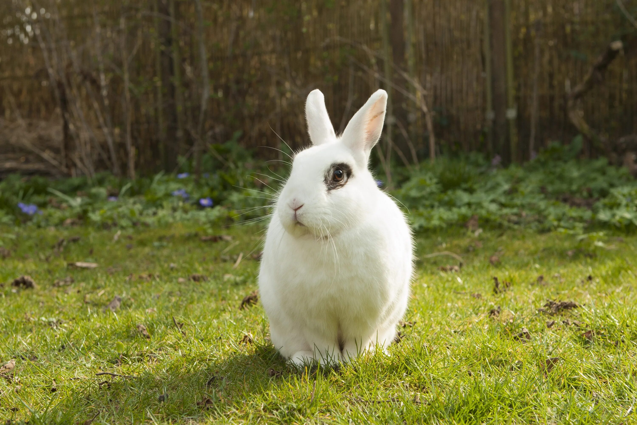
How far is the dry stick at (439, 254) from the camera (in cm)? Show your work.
Opposite edges: (423, 256), (463, 260)
Actual span ≈ 31.2 cm
Span in pixels = √((463 − 423)² + (260 − 256)²) = 40 px
Focal length ≈ 560 px
Distance from the camera = focal length × actual span / span in pixels = 560 × 31.2 / 40 = 436.8 cm
